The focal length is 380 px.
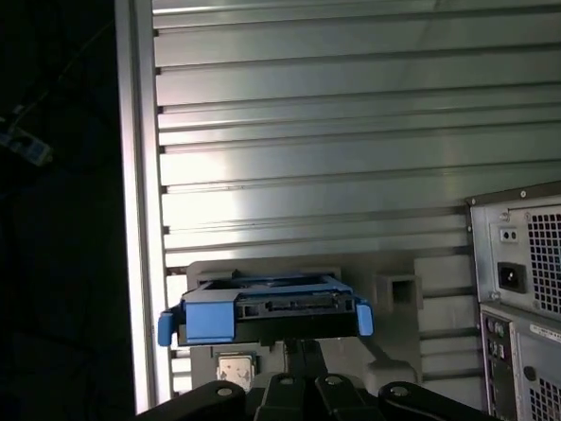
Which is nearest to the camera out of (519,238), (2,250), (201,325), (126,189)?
(201,325)

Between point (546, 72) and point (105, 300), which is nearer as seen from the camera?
point (546, 72)

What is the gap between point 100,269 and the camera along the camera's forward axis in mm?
1175

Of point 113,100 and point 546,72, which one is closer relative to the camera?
point 546,72

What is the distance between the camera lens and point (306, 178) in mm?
370

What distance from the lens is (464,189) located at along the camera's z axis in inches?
14.66

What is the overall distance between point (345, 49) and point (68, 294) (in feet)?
3.81

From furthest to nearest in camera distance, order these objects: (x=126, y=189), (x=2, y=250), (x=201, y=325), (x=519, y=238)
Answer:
(x=2, y=250) > (x=126, y=189) > (x=519, y=238) > (x=201, y=325)

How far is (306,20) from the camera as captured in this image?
379 millimetres

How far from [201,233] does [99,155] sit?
99.6cm

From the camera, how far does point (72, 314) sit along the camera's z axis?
1.17 m

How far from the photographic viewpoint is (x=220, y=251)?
36.3 centimetres

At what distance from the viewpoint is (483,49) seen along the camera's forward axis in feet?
1.25

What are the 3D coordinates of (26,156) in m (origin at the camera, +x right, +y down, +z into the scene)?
(-0.816, -0.173, 1.181)

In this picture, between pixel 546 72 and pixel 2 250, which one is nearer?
pixel 546 72

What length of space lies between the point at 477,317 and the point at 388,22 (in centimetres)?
30.7

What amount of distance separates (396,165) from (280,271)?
156 mm

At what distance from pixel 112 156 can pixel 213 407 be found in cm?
124.3

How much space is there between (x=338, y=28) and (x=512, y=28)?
7.07 inches

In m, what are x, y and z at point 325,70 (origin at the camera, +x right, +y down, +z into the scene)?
(0.046, -0.141, 0.376)

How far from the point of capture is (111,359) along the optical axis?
45.79 inches

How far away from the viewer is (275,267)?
1.176 feet

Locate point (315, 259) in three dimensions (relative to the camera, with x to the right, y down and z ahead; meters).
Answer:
(0.034, 0.047, 0.361)
